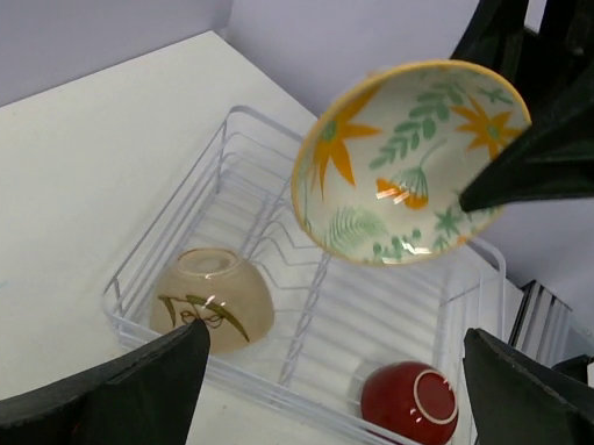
the flower-shaped patterned bowl @ column 386, row 162 is the destination; in depth from the camera, the dish rack @ column 348, row 320 goes closer
Horizontal move in the image needed to bring the dish rack @ column 348, row 320 to the beige bowl @ column 210, row 285: left.
To place the beige bowl @ column 210, row 285 at the flower-shaped patterned bowl @ column 386, row 162, the robot would have to move it horizontally to the right in the image.
Toward the flower-shaped patterned bowl @ column 386, row 162, the dish rack @ column 348, row 320 must move in the image in this vertical direction: up.
Pushing the flower-shaped patterned bowl @ column 386, row 162 to the beige bowl @ column 210, row 285 moves it, in depth from the camera, farther
Looking at the image, the flower-shaped patterned bowl @ column 386, row 162 is positioned relative to the beige bowl @ column 210, row 285 in this vertical direction: up.
